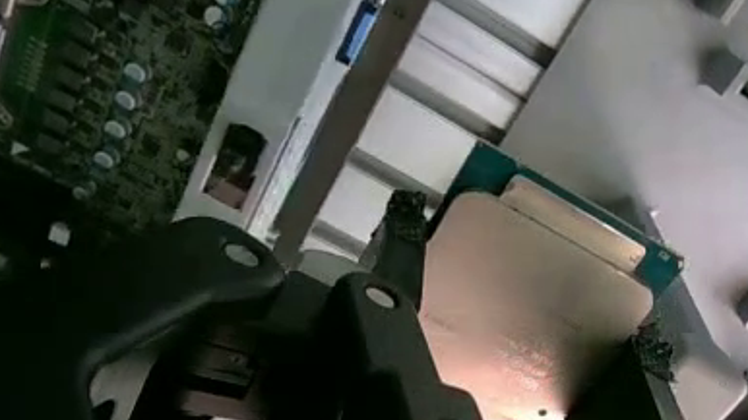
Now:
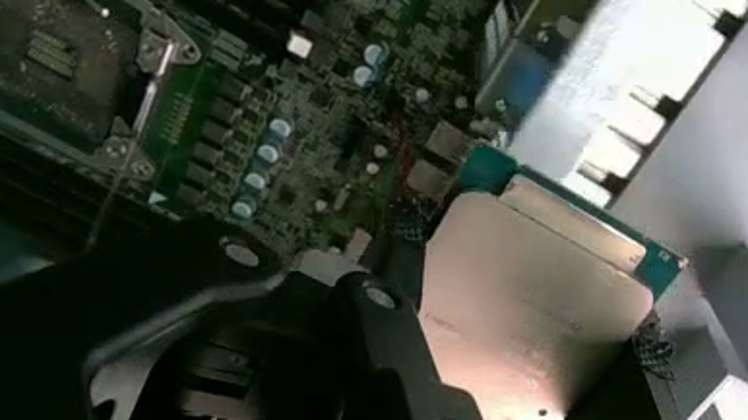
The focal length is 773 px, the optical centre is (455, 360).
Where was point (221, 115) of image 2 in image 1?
[75, 59]
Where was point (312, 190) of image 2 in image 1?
[176, 140]
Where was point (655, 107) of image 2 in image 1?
[531, 54]
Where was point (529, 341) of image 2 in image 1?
moved
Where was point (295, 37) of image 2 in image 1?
out of view
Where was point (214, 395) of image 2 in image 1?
on the gripper
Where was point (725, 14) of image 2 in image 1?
out of view
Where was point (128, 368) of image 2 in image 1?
on the gripper
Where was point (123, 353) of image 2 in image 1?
on the gripper
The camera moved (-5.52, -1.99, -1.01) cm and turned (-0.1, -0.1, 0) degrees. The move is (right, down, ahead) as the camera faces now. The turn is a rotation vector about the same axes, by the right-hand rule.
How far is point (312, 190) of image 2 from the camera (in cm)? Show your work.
Match in image 1: (176, 140)
Lens distortion: small
Without the rotation = (176, 140) rotated by (0.1, 0.1, 0) degrees = (177, 139)
Parallax in x = 177 - 312 = -135 px
Pixels from centre = 177 - 455 = -278 px
Depth = (focal length * move right - pixels from centre * move ahead) / parallax = (773 * (-5.52) - (-278) * (-1.01)) / (-135) = (-4266.96 - 280.78) / (-135) = -4547.74 / (-135) = 33.7 cm
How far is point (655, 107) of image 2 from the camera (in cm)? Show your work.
Match in image 1: (531, 54)
Lens distortion: small
Without the rotation = (531, 54) rotated by (0.1, 0.1, 0) degrees = (532, 52)
Parallax in x = 532 - 655 = -123 px
Pixels from centre = 532 - 455 = 77 px
Depth = (focal length * move right - pixels from centre * move ahead) / parallax = (773 * (-5.52) - 77 * (-1.01)) / (-123) = (-4266.96 - (-77.77)) / (-123) = -4189.19 / (-123) = 34.1 cm
